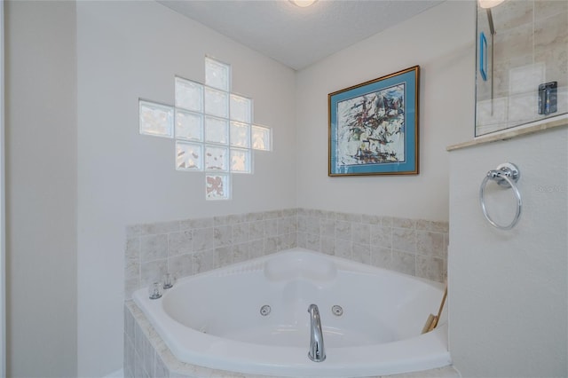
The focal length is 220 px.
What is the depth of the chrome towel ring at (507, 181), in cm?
65.1
